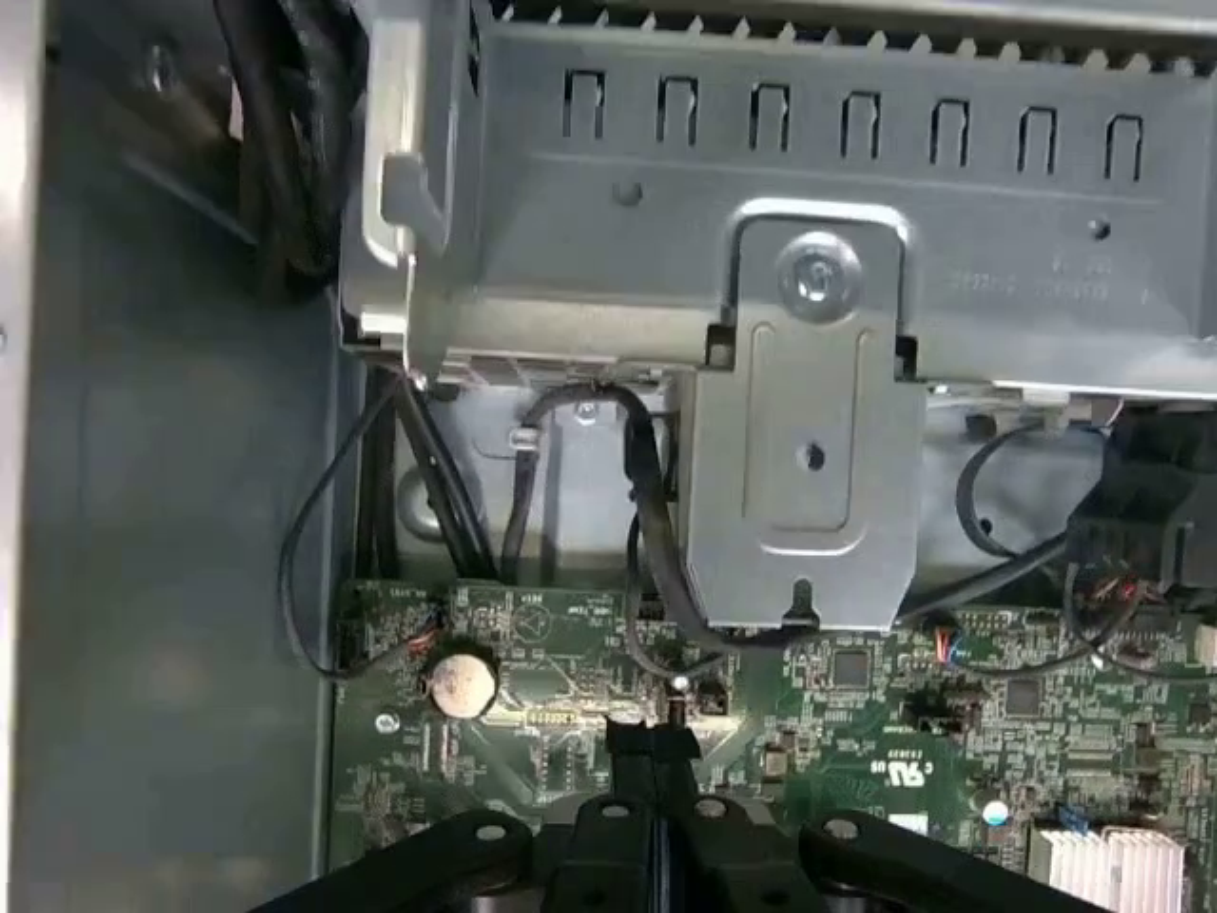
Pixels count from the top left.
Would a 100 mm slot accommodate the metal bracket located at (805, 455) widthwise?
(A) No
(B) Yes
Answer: B
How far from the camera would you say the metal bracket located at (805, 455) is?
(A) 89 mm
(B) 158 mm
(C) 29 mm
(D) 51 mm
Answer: B
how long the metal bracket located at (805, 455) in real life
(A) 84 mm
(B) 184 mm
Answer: A
